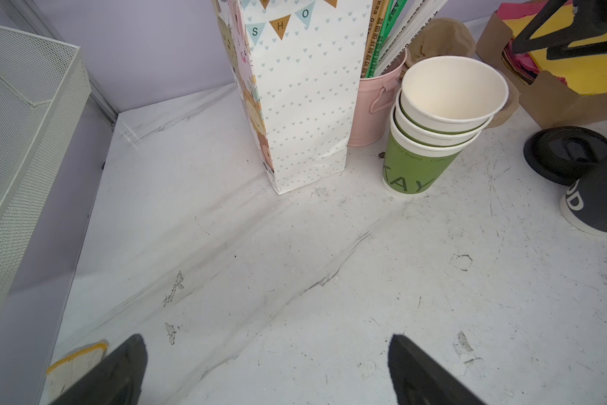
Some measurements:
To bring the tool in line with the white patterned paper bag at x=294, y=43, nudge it right.
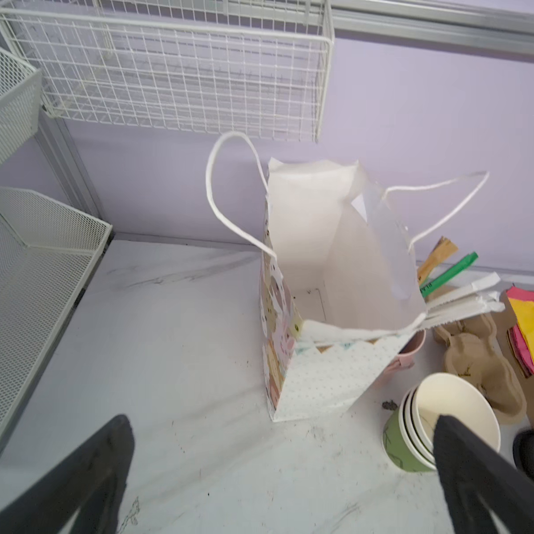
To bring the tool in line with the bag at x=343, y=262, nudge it right.
